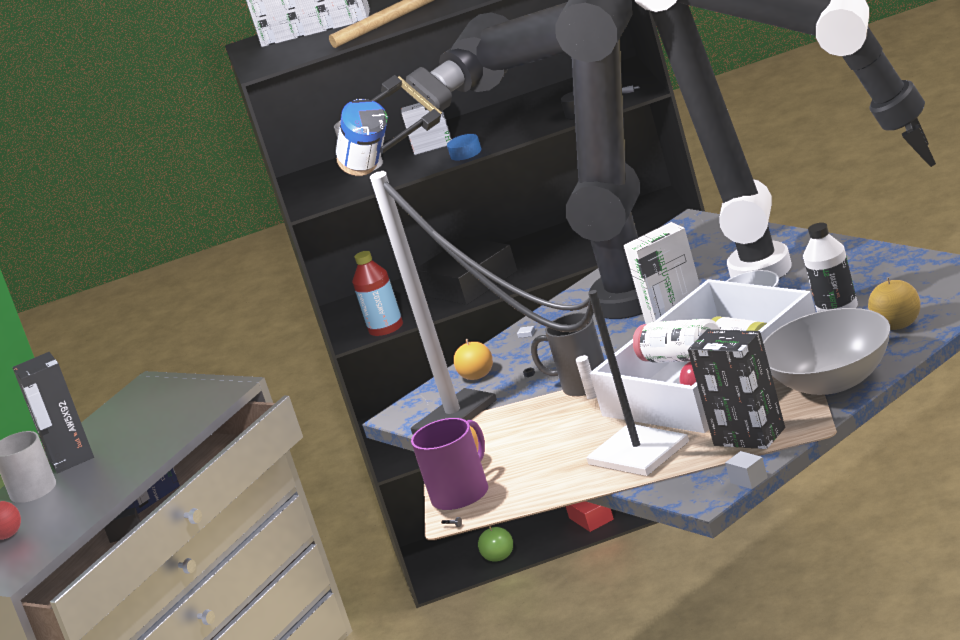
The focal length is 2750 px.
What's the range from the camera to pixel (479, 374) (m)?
From where the picture was taken, pixel (479, 374) is about 4.37 m away.
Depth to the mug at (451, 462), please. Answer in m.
The range from the camera to the mug at (451, 462) is 3.99 m.
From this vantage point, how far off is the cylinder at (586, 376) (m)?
The cylinder at (586, 376) lies at roughly 4.20 m from the camera.
